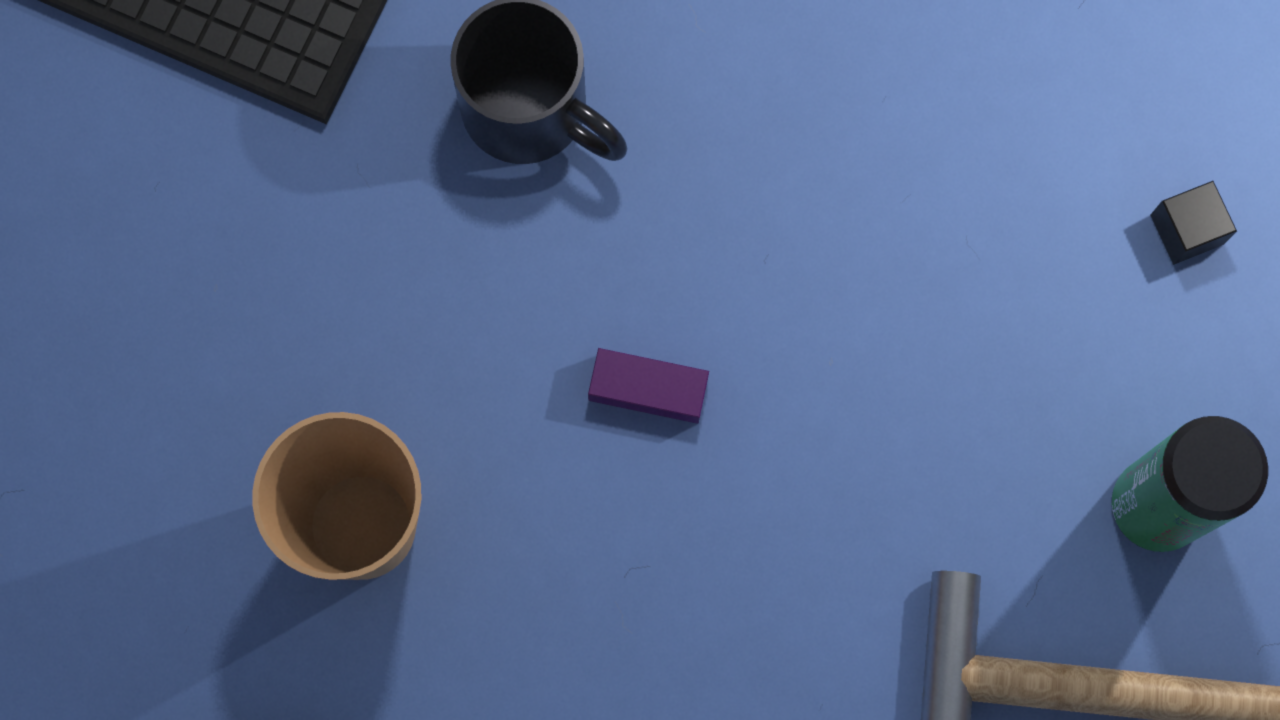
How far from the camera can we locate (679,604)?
4.205 feet

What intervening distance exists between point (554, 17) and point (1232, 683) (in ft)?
1.689

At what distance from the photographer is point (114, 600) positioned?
1280 mm

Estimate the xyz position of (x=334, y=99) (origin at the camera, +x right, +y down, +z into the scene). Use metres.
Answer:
(-0.174, -0.148, 1.328)

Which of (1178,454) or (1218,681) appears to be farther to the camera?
(1218,681)

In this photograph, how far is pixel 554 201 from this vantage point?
1.328 m

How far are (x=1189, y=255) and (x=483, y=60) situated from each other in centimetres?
41.6

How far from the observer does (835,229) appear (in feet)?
4.350

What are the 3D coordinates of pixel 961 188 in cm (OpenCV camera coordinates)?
(18.3, -9.8, 133.1)

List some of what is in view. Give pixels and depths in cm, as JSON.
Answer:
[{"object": "can", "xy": [1190, 484], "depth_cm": 116.1}, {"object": "block", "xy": [1193, 222], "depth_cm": 129.5}]

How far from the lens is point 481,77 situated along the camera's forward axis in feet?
4.393

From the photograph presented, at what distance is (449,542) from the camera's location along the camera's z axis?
1288 millimetres

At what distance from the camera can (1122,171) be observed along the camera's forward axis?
1334 mm

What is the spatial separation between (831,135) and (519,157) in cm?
17.9

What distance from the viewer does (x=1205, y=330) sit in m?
1.315

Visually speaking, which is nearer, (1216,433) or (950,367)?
(1216,433)

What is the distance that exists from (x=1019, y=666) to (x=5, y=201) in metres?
0.624
